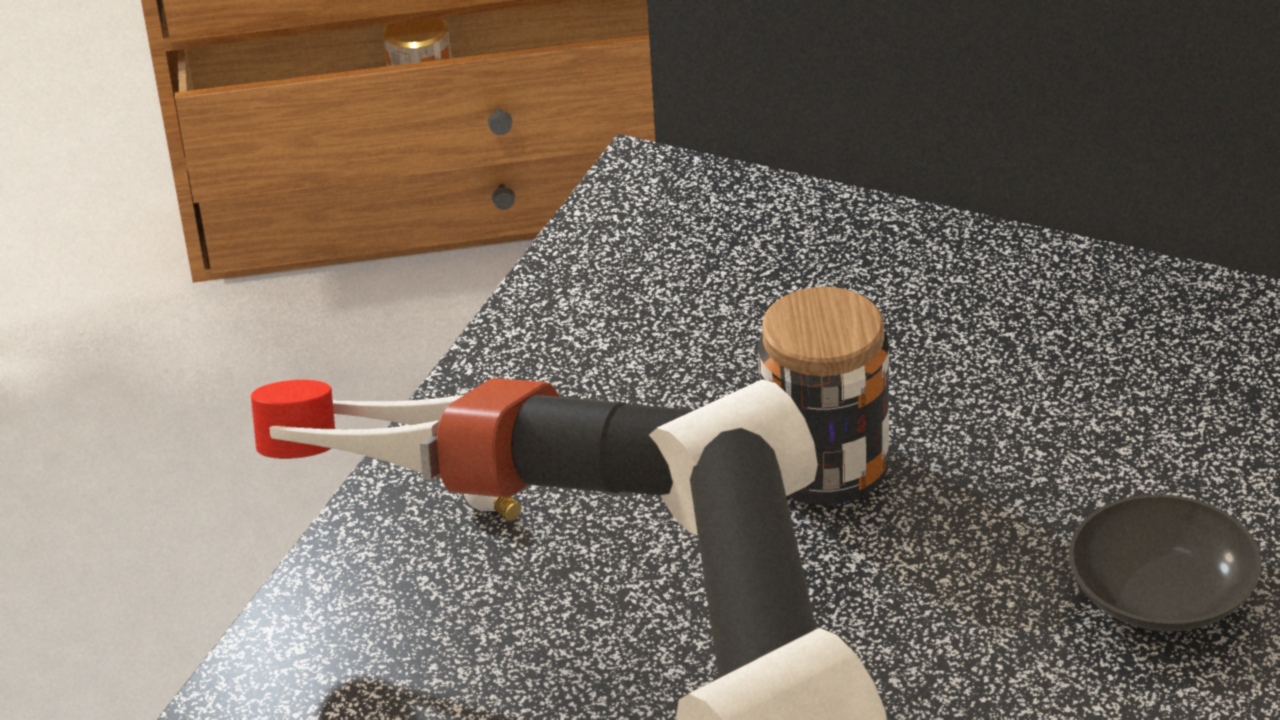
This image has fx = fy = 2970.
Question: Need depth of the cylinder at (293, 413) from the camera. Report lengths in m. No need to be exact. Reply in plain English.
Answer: It's roughly 1.8m from the lens.

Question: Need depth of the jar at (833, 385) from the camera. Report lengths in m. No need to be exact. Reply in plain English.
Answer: It's roughly 1.9m from the lens.

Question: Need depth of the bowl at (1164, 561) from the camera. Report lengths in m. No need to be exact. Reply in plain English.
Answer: It's roughly 1.9m from the lens.

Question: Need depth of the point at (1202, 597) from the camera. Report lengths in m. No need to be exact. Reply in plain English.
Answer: It's roughly 1.9m from the lens.

